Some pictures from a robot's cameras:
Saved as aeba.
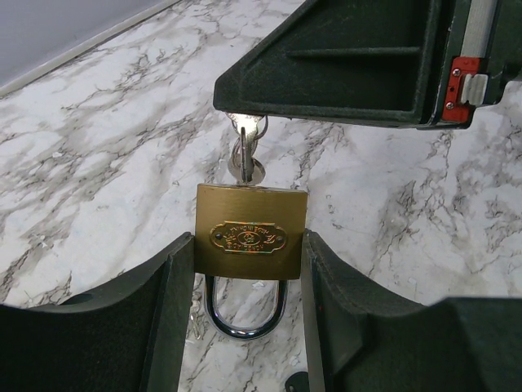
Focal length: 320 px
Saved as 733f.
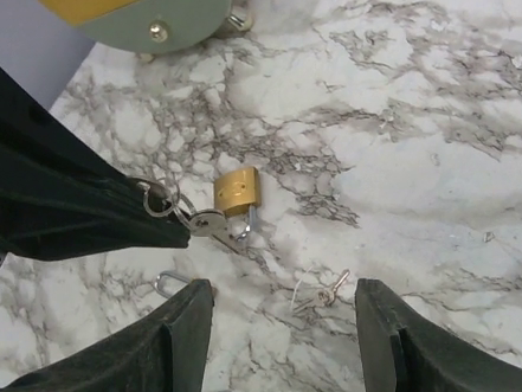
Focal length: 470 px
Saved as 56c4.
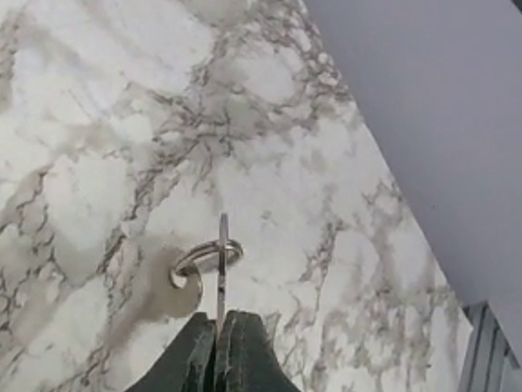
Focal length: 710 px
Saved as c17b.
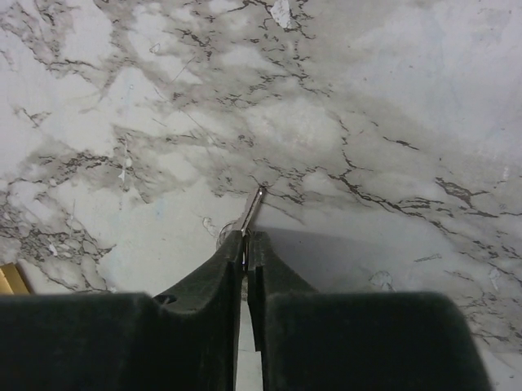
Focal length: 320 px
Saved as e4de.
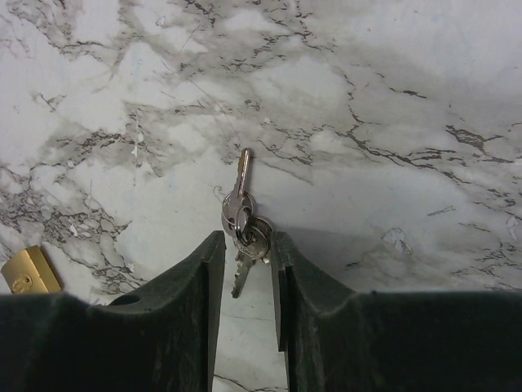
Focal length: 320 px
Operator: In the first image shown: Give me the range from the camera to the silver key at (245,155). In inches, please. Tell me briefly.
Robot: Around 5.7 inches.
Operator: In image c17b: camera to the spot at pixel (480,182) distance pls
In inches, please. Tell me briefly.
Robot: Close to 4.6 inches.
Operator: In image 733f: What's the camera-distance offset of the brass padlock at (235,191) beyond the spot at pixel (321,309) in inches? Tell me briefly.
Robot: The brass padlock at (235,191) sits 3.1 inches further back.
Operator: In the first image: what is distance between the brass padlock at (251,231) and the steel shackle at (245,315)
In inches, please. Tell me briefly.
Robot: I'd say 6.5 inches.
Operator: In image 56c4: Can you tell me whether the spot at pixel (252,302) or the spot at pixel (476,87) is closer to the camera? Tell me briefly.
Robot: The spot at pixel (252,302), I think.
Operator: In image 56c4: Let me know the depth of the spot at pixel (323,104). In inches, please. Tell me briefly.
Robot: 24.4 inches.
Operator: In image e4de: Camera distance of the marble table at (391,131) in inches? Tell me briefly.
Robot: The depth is 5.0 inches.
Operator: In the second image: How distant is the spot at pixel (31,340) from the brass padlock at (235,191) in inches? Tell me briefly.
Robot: My estimate is 12.2 inches.
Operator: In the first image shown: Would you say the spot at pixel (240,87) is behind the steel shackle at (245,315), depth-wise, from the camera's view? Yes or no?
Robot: no
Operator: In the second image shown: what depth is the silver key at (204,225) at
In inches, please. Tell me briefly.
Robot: 9.5 inches or so.
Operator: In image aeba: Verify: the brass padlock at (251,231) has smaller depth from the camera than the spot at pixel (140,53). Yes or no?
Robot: yes
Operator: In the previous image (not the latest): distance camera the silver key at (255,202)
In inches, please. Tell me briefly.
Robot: I'd say 6.1 inches.
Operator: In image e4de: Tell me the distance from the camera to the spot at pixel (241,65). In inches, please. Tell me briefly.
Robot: Roughly 5.8 inches from the viewpoint.
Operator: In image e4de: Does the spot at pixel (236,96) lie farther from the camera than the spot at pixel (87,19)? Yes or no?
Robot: no
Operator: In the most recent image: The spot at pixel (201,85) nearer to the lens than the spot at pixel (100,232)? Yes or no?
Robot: yes
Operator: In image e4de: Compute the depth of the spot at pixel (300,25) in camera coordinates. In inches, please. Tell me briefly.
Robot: Looks like 5.3 inches.
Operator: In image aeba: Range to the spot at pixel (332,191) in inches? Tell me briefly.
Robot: I'd estimate 13.7 inches.
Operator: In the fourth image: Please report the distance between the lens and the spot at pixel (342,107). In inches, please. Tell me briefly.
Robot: I'd say 5.2 inches.
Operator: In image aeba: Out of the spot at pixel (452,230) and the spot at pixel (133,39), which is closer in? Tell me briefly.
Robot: The spot at pixel (452,230) is closer to the camera.
